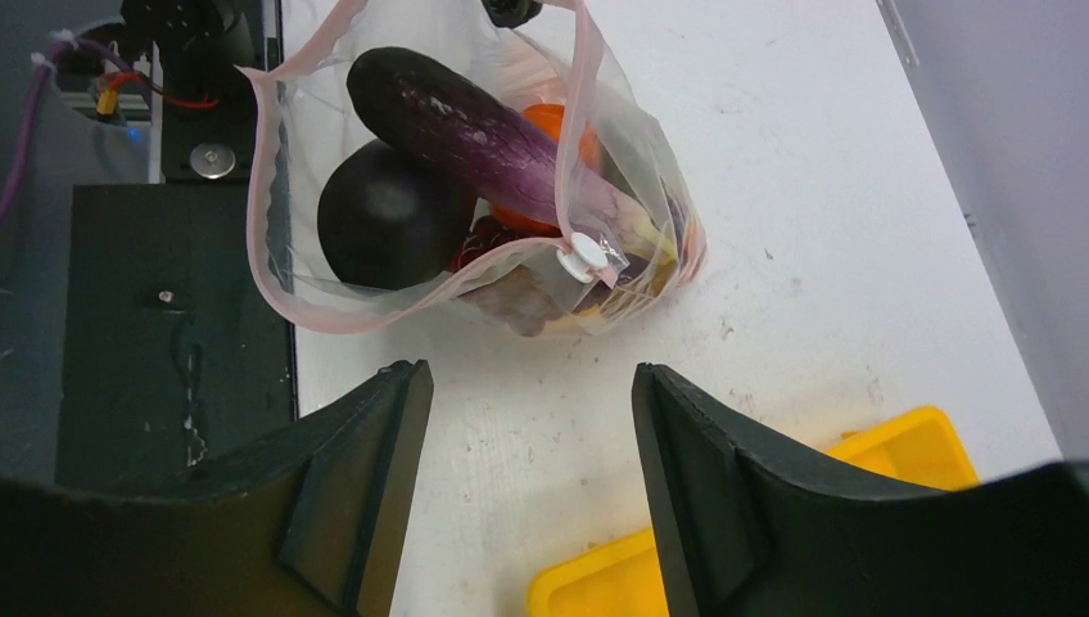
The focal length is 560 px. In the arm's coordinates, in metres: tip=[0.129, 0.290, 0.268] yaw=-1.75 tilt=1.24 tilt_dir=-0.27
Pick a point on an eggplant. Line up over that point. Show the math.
Eggplant: pixel (394, 206)
Going straight down, the gripper lands at: (433, 462)
Offset right in the image: about -0.040 m
Offset up in the image: about 0.094 m
Image right, in the arm's axes = (cos(yaw), sin(yaw)) = (cos(-1.75), sin(-1.75)) = (-0.178, -0.984)
Image up, in the arm's axes = (-sin(yaw), cos(yaw)) = (0.984, -0.178)
Move = offset right * image right + offset up * image up = -0.040 * (-0.178, -0.984) + 0.094 * (0.984, -0.178) = (0.100, 0.023) m
Goal = tip + move = (0.129, 0.290) + (0.100, 0.023) = (0.229, 0.313) m
Length of the move = sqrt(0.100^2 + 0.023^2) = 0.103 m
Lined up before moving (within 0.02 m)? 0.103 >= 0.02, so no
